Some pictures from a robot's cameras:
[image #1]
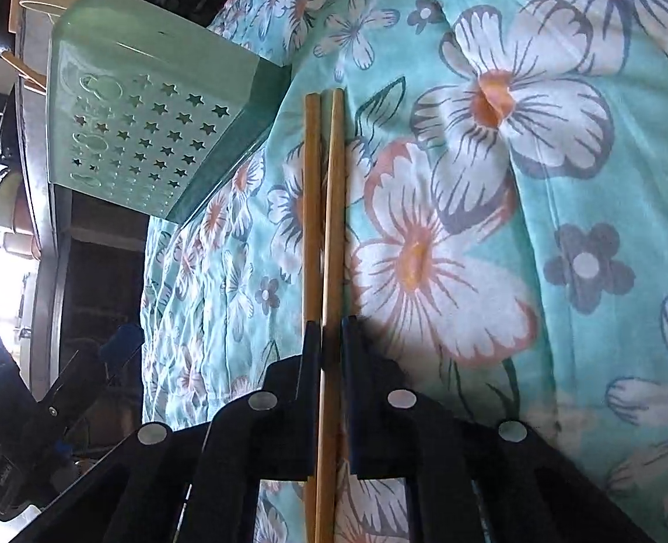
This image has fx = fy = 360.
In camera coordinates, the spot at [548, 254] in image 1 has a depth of 7 centimeters.
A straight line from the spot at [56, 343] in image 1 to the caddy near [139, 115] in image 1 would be 131 centimeters long.
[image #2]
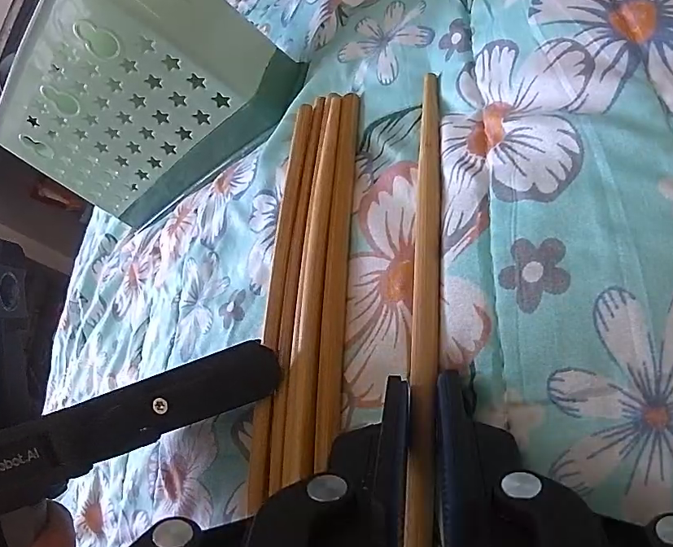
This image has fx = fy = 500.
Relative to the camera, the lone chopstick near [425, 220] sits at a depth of 14 centimeters.
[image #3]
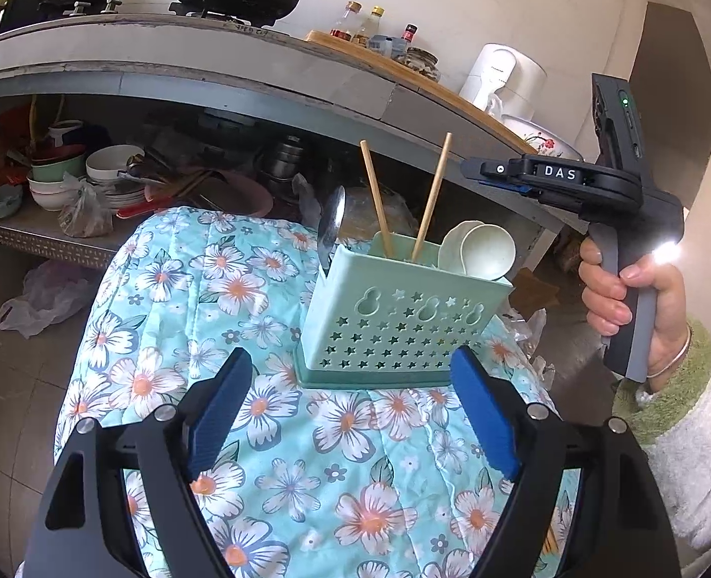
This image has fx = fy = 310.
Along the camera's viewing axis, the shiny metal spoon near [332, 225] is 24 centimeters out.
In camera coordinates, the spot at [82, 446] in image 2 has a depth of 13 centimeters.
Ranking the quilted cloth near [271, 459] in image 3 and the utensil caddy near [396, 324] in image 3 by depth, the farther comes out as the utensil caddy.
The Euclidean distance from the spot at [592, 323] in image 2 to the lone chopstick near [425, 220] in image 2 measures 6 centimeters.
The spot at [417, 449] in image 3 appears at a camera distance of 26 centimeters.
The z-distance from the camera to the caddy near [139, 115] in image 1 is 18 centimeters.
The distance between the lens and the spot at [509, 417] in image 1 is 7 centimeters.
